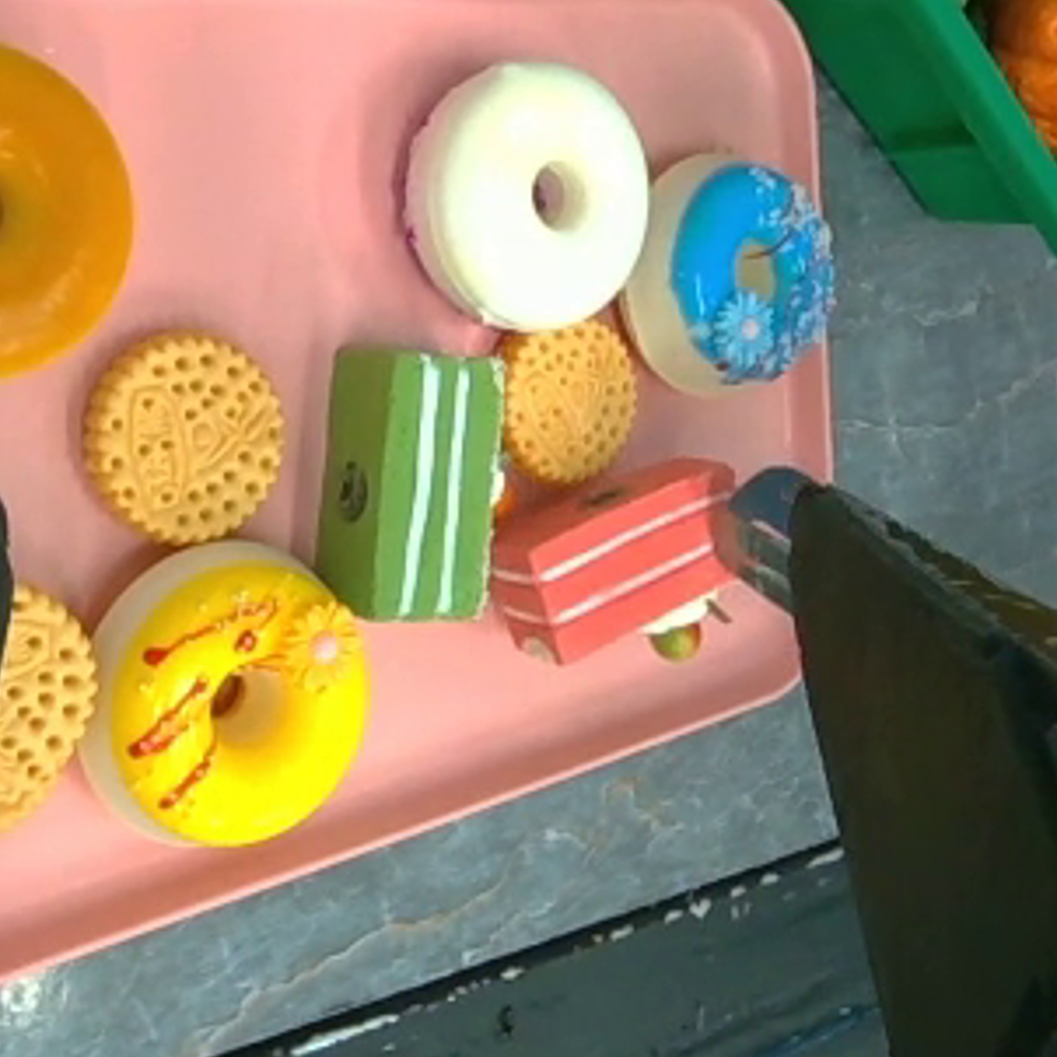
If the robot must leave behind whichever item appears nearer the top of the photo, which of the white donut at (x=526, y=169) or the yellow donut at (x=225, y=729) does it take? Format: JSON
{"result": "the yellow donut"}
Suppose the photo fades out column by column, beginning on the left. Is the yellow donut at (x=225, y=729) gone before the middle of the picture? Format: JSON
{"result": "yes"}
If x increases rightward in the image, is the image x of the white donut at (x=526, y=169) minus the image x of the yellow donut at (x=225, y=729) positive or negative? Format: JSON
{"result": "positive"}
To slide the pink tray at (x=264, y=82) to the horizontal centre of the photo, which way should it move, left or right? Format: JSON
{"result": "right"}
